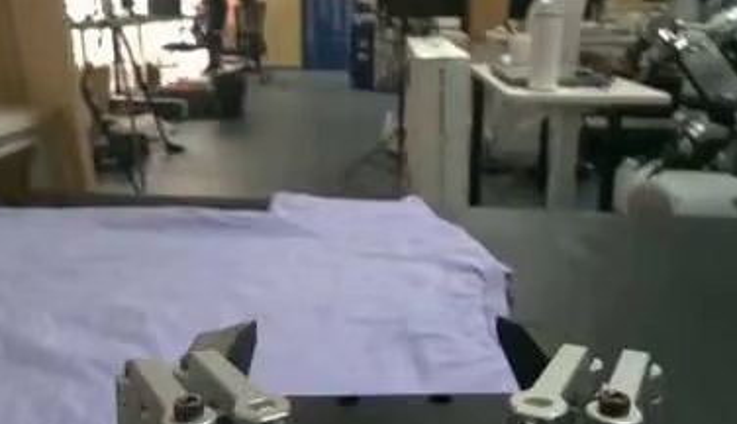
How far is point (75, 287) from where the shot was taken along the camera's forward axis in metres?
0.384

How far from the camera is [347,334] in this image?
354 mm

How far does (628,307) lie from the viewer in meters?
0.382

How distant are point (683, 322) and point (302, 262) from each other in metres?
0.225

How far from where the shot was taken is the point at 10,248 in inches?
16.50

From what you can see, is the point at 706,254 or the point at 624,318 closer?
the point at 624,318

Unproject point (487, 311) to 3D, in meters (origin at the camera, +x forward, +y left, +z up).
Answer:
(0.369, -0.067, -0.055)

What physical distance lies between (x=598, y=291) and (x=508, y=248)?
0.065 meters

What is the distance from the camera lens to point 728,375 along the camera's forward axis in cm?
33.4

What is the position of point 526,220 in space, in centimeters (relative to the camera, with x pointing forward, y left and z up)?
(46.8, -11.3, -0.6)

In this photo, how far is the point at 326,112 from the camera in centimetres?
291.7

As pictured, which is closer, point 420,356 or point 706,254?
point 420,356

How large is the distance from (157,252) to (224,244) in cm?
4.4

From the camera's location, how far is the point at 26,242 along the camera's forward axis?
42.7 cm

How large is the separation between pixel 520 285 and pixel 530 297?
12 millimetres

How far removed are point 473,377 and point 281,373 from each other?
0.095 meters

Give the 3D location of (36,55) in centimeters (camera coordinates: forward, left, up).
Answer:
(117.2, 62.4, 29.2)

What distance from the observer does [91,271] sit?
400mm

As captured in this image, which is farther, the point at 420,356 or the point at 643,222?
the point at 643,222

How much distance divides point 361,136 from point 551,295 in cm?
224.8

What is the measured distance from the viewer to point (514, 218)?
0.471 meters
